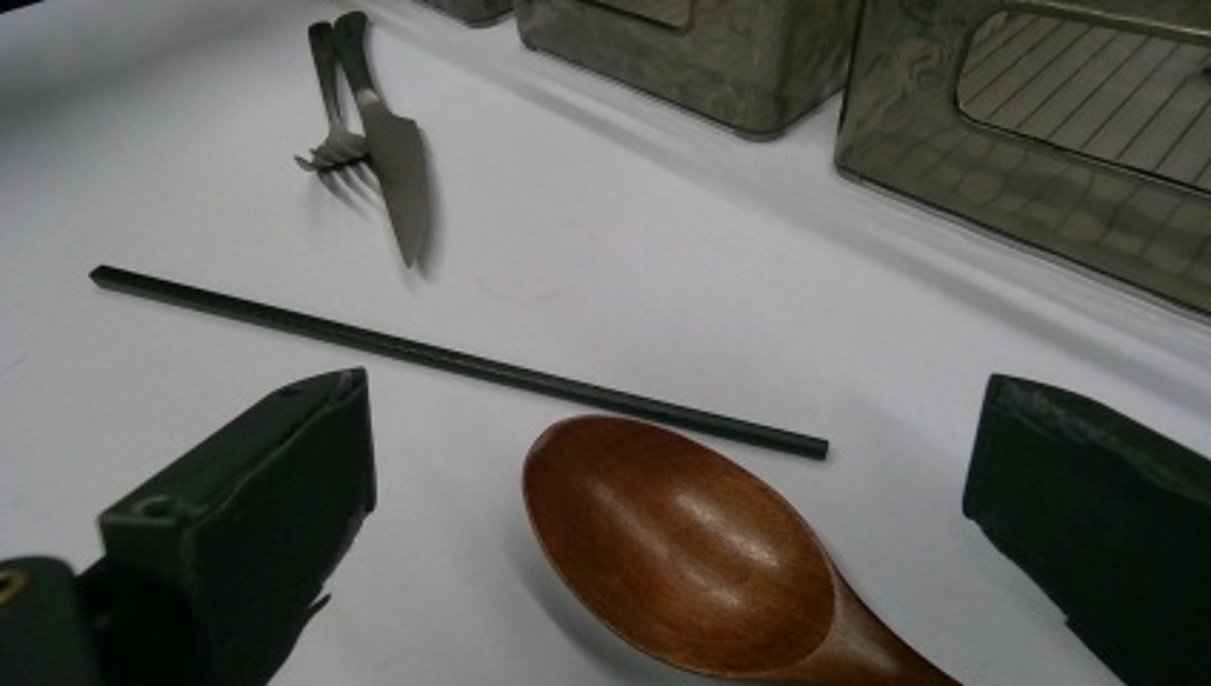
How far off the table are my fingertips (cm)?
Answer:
The drop is 3.7cm.
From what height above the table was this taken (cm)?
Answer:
It's 12.6cm up.
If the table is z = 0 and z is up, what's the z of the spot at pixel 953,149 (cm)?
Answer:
It's 2.0cm up.
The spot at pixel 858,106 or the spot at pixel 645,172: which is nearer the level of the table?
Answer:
It's the spot at pixel 645,172.
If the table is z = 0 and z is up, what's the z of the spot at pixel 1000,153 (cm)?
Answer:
Its height is 2.3cm.
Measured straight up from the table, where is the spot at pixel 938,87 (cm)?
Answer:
Its height is 3.5cm.
